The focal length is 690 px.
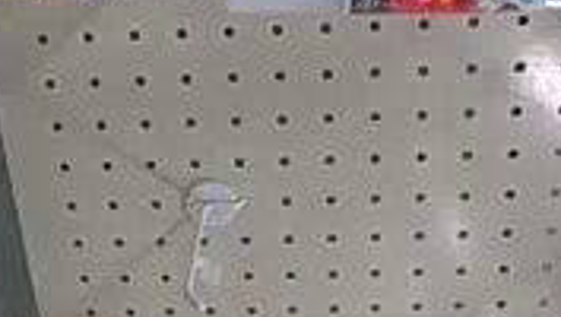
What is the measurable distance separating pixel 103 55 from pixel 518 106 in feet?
0.84

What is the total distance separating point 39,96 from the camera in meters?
0.43

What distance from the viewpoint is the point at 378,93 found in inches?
16.56

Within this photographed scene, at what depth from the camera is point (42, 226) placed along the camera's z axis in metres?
0.47

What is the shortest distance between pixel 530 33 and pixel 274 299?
0.25 metres

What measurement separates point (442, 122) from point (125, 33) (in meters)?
0.20

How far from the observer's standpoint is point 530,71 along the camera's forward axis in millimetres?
411

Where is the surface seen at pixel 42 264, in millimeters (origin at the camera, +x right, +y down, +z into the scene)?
(-166, 73, 485)

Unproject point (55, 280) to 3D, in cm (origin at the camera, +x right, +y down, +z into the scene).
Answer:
(-15.8, 8.5, 49.0)

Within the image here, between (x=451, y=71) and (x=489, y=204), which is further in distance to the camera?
(x=489, y=204)

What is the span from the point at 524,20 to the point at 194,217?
0.24 m

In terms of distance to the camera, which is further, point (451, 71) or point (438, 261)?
point (438, 261)

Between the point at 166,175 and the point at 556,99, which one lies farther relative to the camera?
the point at 166,175

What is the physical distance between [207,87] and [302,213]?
0.349 feet

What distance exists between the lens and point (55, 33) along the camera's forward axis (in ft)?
1.35

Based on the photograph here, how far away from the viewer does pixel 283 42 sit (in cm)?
40.8

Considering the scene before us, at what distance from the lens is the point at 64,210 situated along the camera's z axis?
46.5 centimetres

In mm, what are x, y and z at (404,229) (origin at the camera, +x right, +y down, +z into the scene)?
(81, 46, 462)

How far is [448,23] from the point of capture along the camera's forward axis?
1.312 feet

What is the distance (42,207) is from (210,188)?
11.6 centimetres

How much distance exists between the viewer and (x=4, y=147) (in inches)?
17.56
